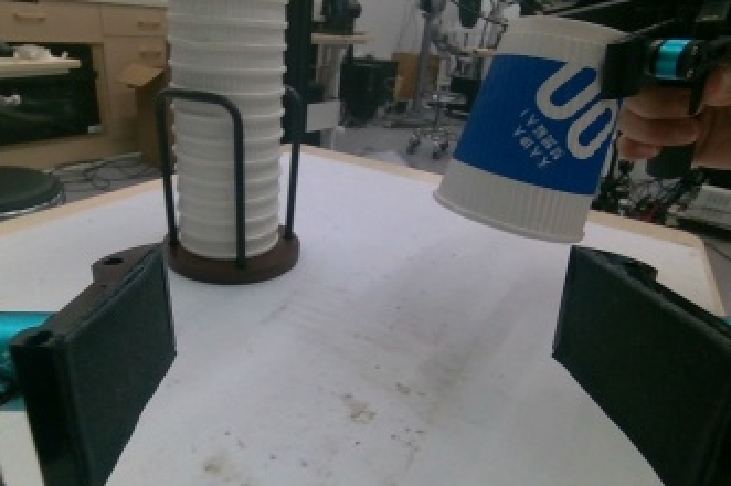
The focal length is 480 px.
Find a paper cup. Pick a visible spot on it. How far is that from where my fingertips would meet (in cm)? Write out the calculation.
Where the fingertips would meet: pixel (361, 296), depth ≈ 11.4 cm
Paper cup: pixel (528, 160), depth ≈ 21.6 cm
Ahead = object depth - fingertip depth = 21.6 - 11.4 = 10.2 cm
Right of the fingertips ≈ 8.5 cm
Down from the fingertips ≈ -5.5 cm
Total distance = sqrt(ahead^2 + right^2 + down^2) = sqrt(10.2^2 + 8.5^2 + (-5.5)^2) = 14.4 cm
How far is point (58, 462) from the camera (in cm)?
6.3
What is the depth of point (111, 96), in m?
2.636
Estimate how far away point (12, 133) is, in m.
2.309
